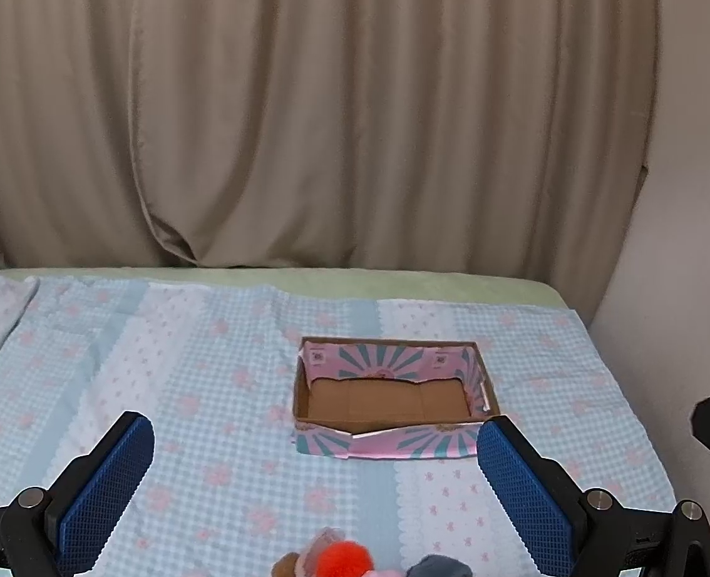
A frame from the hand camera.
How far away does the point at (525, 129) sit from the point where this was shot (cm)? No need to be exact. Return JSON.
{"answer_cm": 86}
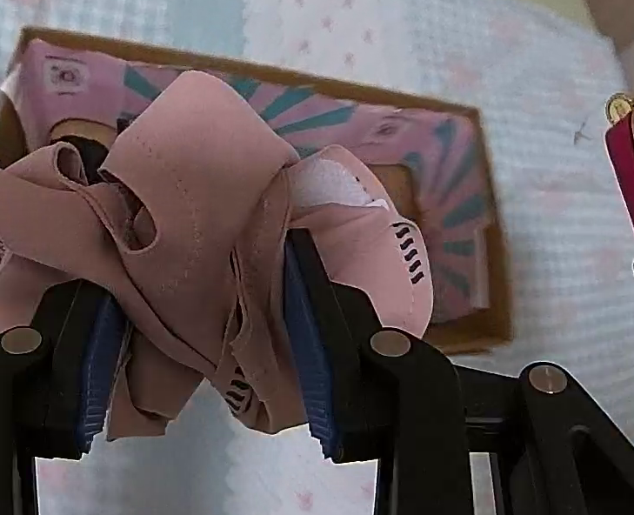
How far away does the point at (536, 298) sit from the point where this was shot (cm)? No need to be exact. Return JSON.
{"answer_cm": 50}
